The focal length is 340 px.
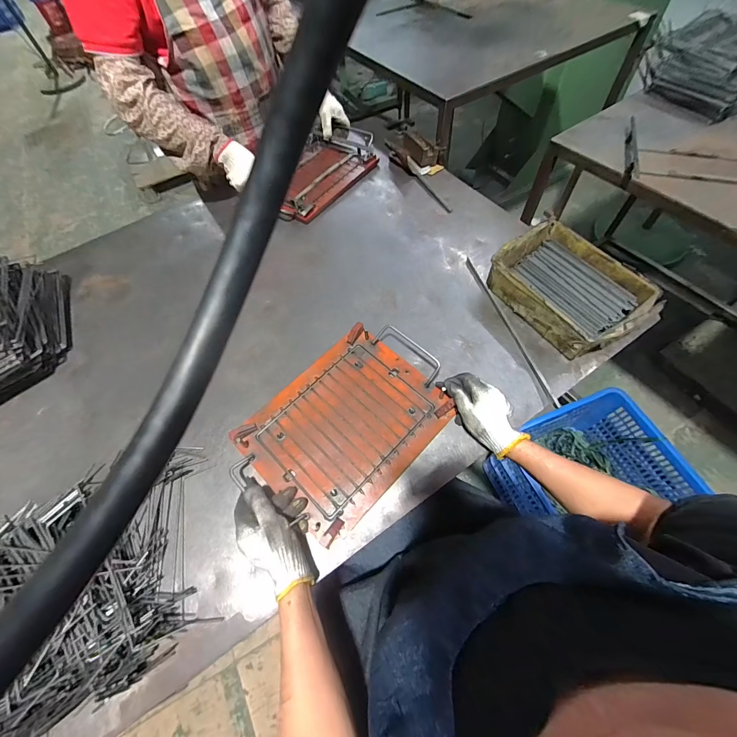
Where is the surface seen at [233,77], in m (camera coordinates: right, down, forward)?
(-0.315, -0.676, 0.785)

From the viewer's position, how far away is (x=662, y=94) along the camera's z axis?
819 millimetres

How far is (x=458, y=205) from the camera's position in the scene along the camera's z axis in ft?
2.693

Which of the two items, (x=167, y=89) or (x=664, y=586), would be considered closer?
(x=664, y=586)

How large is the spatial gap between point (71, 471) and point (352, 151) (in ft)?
3.200

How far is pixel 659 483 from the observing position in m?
0.968

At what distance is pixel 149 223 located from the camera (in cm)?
85.2

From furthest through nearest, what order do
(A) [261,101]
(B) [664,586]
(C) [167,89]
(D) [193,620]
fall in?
(A) [261,101] → (C) [167,89] → (D) [193,620] → (B) [664,586]

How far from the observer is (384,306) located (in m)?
0.686

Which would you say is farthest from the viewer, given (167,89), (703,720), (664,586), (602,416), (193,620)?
(602,416)

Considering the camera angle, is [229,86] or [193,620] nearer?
[193,620]

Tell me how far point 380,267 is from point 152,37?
65.4cm

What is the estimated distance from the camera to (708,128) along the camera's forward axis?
0.770m

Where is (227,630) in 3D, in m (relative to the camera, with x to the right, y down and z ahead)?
(-0.188, 0.349, 0.450)

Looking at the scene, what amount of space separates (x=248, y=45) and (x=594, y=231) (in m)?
1.641

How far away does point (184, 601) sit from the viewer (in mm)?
464

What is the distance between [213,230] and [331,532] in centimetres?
78.7

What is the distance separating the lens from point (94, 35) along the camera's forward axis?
2.112 feet

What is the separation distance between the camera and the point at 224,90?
788 millimetres

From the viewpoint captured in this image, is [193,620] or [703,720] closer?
[703,720]

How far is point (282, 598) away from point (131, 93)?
957 millimetres

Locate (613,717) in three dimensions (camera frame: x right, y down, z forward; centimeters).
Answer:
(11.9, 17.1, 16.5)

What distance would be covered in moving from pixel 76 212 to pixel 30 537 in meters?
2.425
